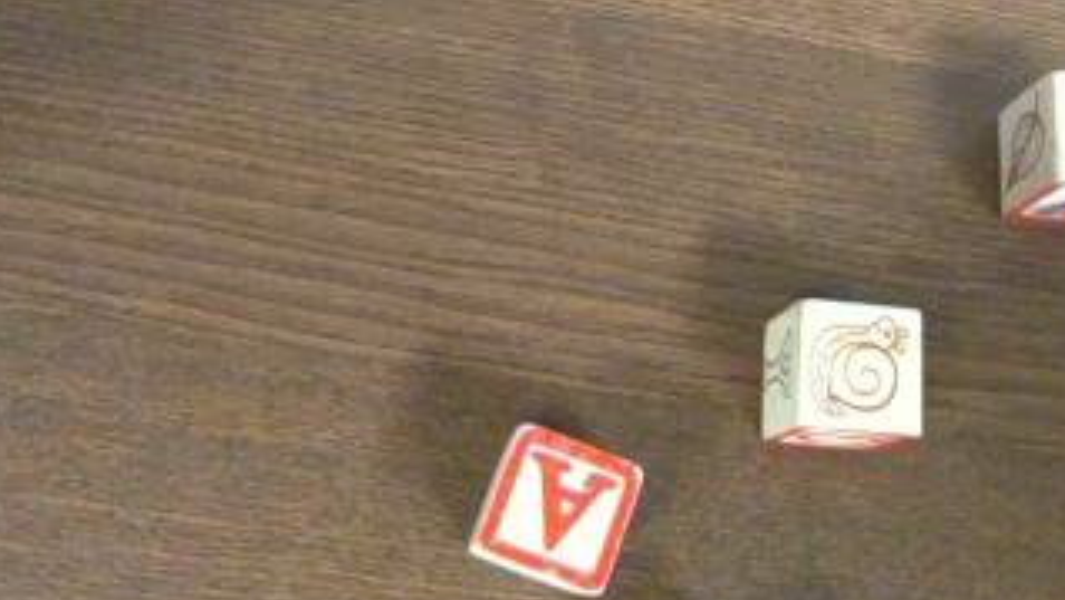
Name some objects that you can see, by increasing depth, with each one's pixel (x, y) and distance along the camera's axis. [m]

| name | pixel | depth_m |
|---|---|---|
| wooden letter block | [557, 511] | 0.242 |
| wooden letter block | [835, 373] | 0.257 |

